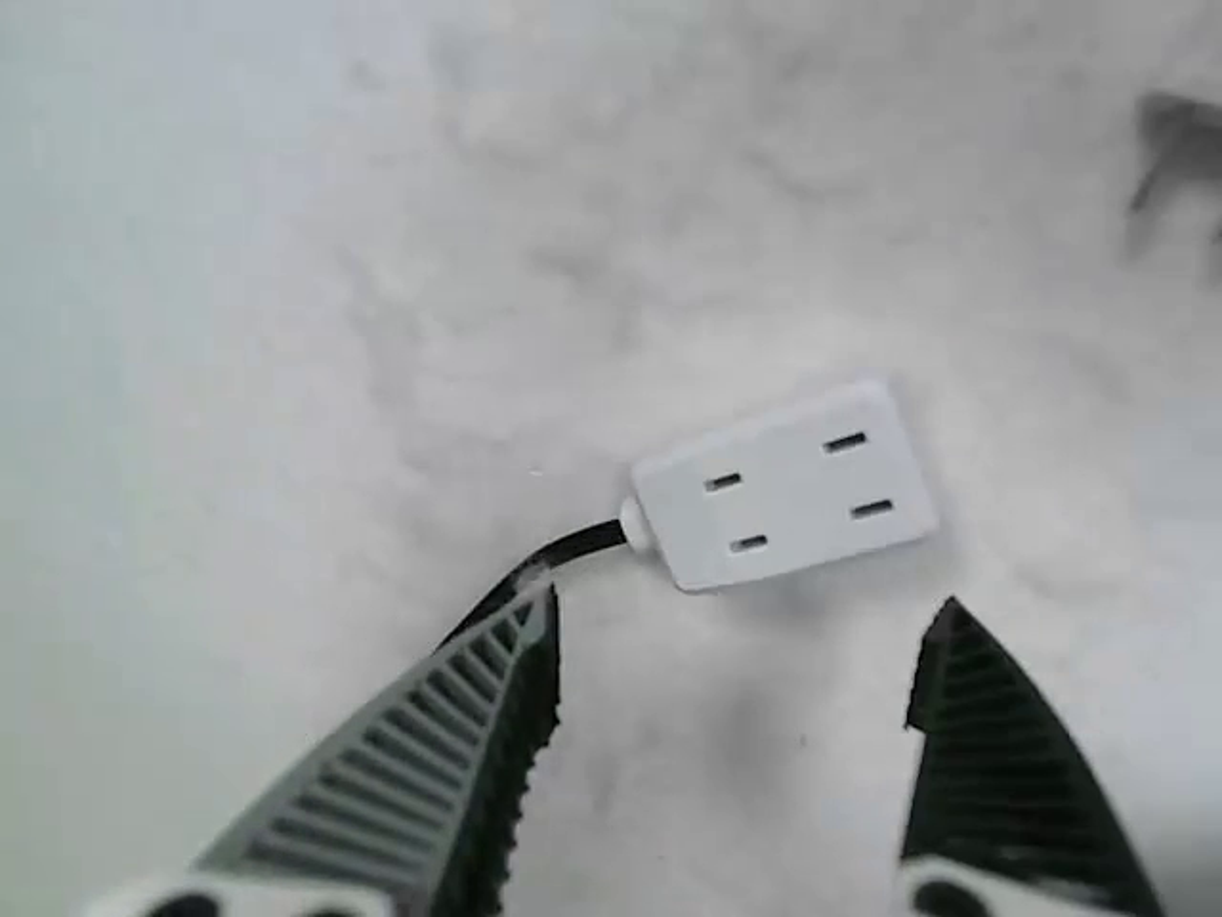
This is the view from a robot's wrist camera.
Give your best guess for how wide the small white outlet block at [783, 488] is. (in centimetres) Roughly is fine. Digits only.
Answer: 3
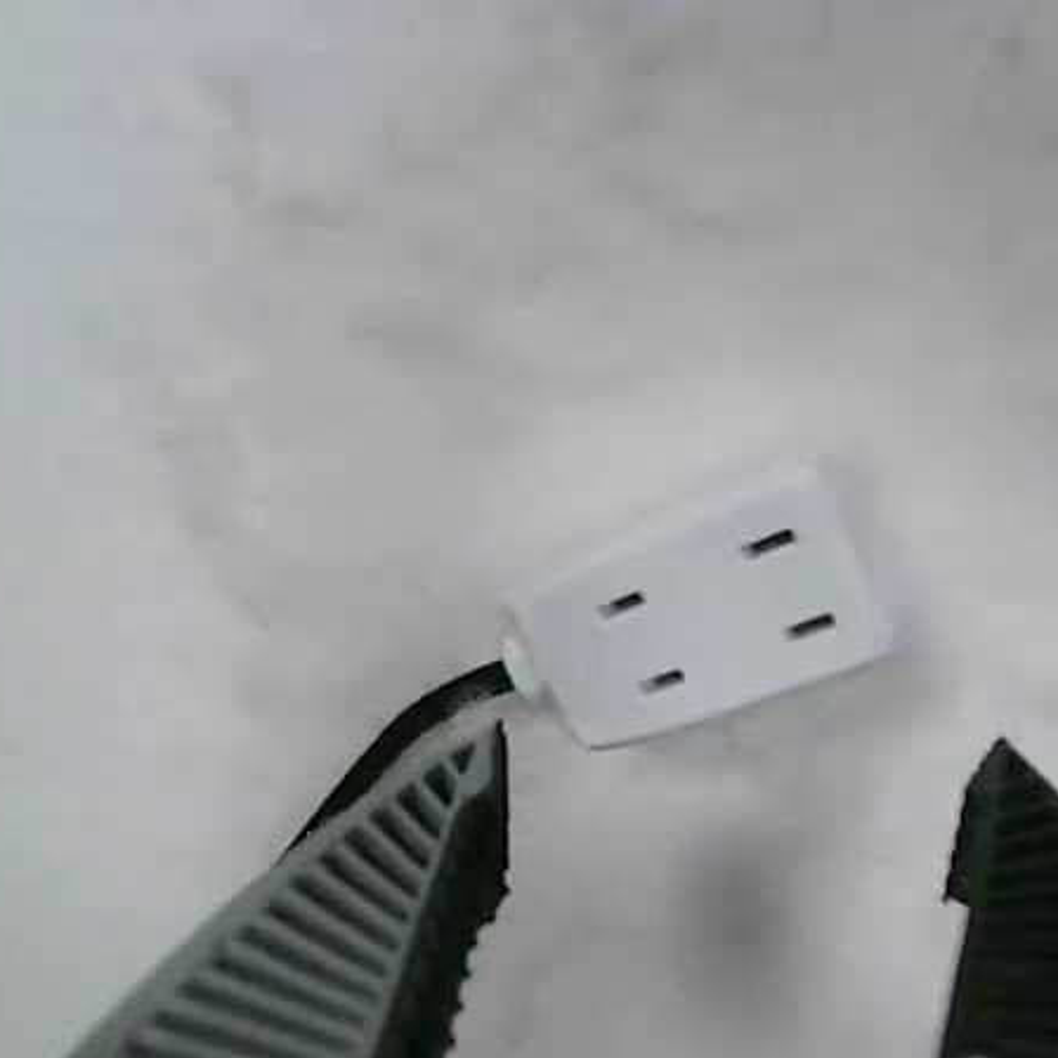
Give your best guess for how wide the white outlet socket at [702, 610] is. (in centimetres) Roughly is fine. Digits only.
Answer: 3
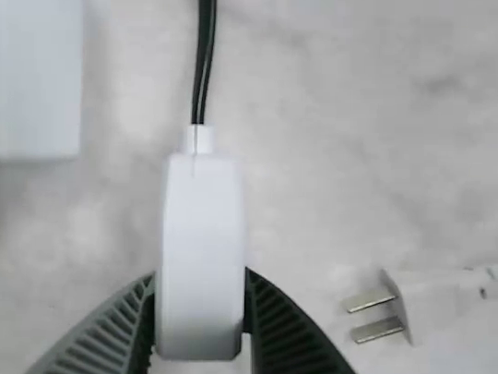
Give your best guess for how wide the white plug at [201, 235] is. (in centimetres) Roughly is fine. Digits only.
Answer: 2
